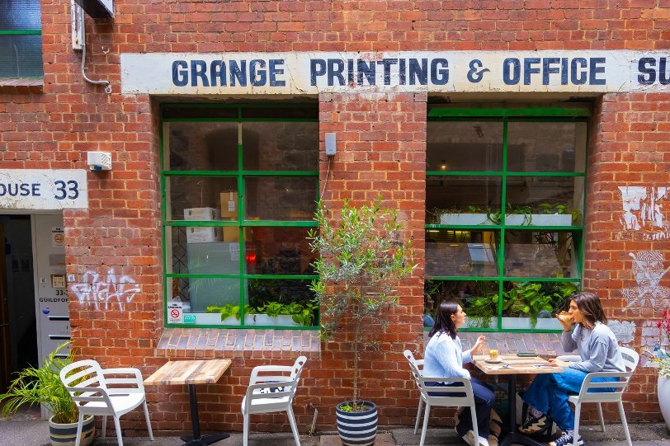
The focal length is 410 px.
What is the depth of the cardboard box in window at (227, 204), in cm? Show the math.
Endpoints: (228, 191), (228, 220)
Real size ≈ 34.1 cm
Size in pixels = 220 - 191 = 29 px
Depth = focal length · real size / size in pixels = 410 · 34.1 / 29 = 482.1 cm
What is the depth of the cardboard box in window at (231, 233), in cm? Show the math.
Endpoints: (222, 234), (239, 234)
Real size ≈ 19.5 cm
Size in pixels = 239 - 222 = 17 px
Depth = focal length · real size / size in pixels = 410 · 19.5 / 17 = 470.3 cm
